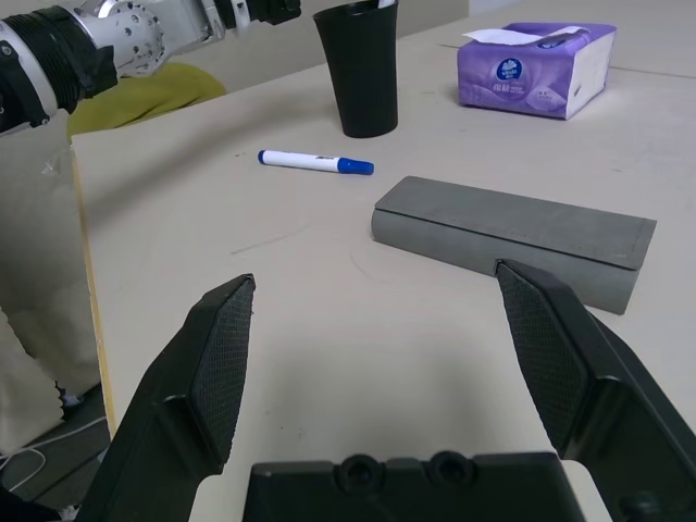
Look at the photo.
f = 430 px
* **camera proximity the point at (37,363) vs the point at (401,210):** point at (401,210)
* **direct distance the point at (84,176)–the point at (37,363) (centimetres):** 92.7
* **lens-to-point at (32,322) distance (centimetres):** 114.4
